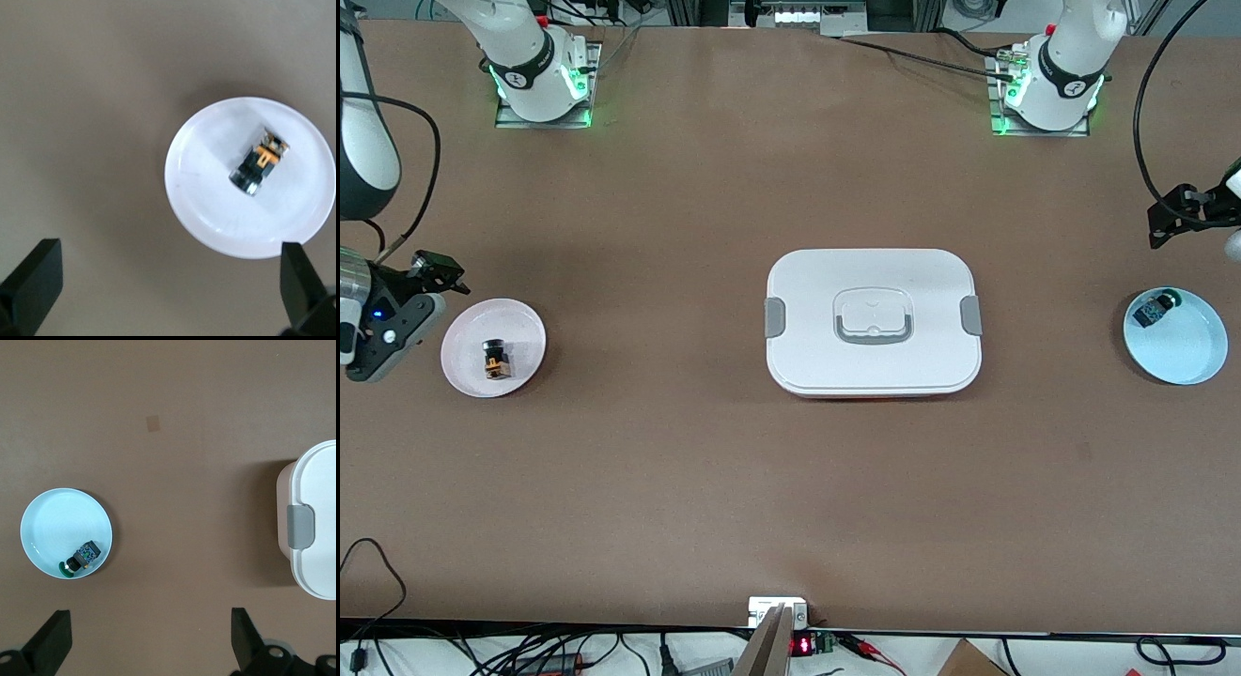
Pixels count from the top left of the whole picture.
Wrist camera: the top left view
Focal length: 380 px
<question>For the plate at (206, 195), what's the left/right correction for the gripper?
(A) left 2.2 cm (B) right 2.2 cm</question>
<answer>(B)</answer>
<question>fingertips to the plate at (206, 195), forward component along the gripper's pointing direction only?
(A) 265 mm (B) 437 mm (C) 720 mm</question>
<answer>(A)</answer>
